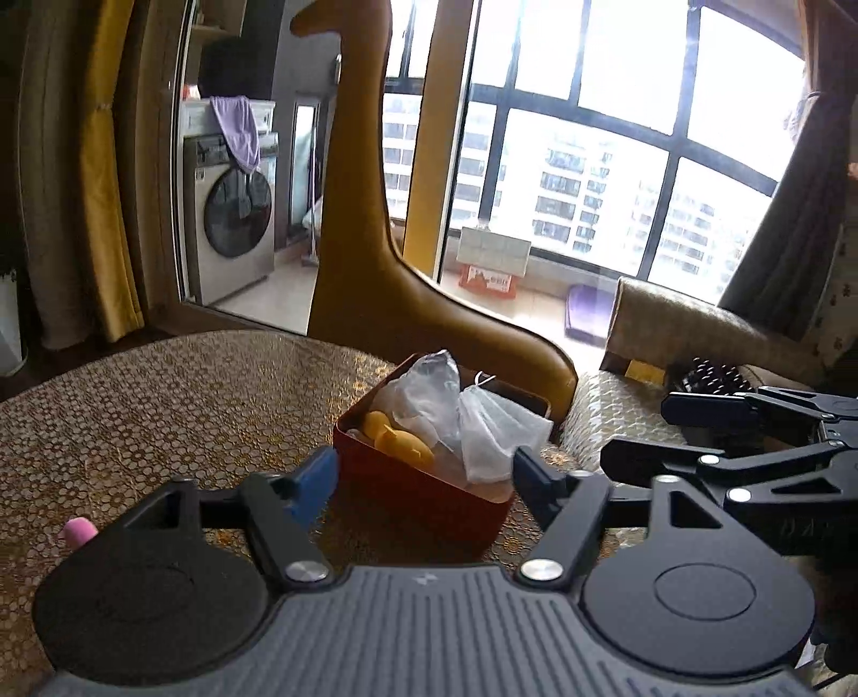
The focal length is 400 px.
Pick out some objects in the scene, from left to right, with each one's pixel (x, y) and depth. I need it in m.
washing machine: [229, 219]; 1.651 m
purple towel: [234, 115]; 1.441 m
brown giraffe chair: [367, 298]; 0.842 m
yellow toy: [404, 446]; 0.348 m
white plastic bag: [422, 401]; 0.391 m
red box: [471, 516]; 0.324 m
red box: [475, 279]; 2.265 m
white plastic bag: [492, 425]; 0.351 m
beige sofa: [652, 324]; 0.692 m

